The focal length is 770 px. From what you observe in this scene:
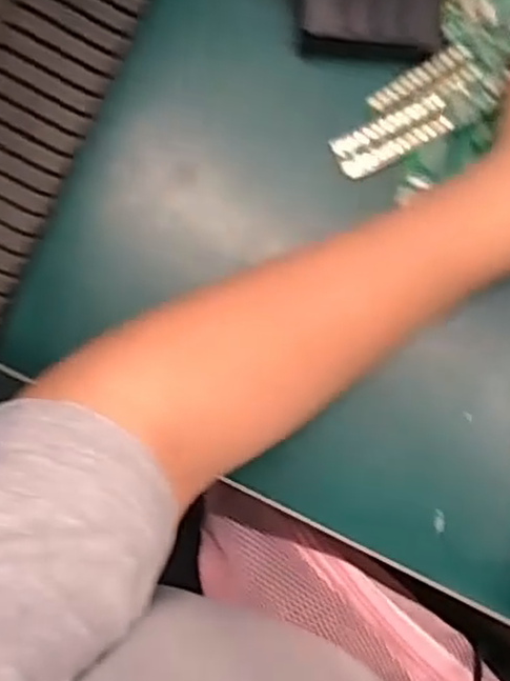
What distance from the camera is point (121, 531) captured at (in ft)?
0.842

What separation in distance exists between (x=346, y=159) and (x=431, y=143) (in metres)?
0.042

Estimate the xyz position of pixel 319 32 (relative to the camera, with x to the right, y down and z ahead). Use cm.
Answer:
(3.2, -13.5, 39.4)

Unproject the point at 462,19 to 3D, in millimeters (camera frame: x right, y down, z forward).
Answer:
(102, -149, 408)

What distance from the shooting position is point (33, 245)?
0.376 metres

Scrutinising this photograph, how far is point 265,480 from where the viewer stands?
0.411m

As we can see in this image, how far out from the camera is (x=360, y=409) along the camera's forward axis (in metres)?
0.419

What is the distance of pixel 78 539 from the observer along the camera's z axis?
0.242 metres

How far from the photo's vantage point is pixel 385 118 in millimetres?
402

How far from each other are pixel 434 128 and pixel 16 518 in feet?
0.908

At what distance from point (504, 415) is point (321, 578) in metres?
0.135

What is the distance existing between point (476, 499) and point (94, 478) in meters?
0.217

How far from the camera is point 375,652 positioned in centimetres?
41.0

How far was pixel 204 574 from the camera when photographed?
459 millimetres

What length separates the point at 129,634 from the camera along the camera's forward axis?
0.264 metres

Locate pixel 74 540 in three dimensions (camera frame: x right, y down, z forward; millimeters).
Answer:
(-56, 64, 241)
